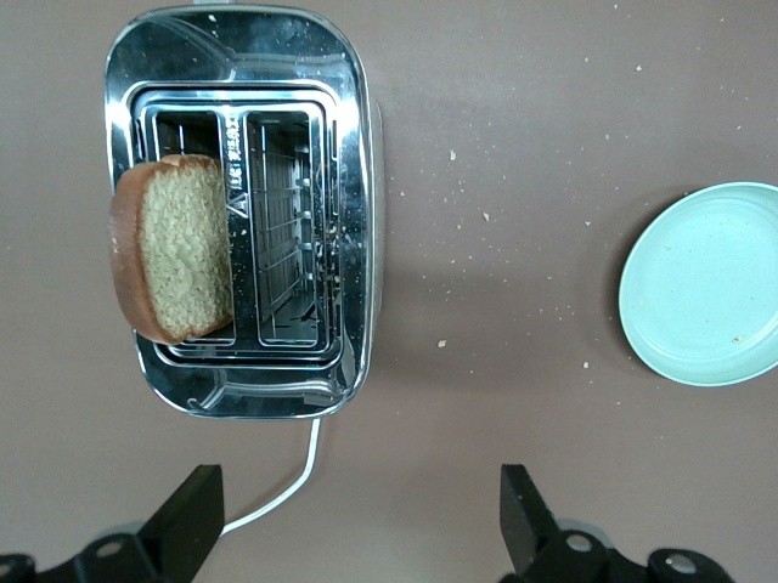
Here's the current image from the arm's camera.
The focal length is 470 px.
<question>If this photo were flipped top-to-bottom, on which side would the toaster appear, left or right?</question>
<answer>left</answer>
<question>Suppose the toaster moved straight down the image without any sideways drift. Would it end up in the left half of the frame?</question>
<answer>yes</answer>
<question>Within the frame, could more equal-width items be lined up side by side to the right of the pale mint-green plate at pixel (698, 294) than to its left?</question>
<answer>no</answer>
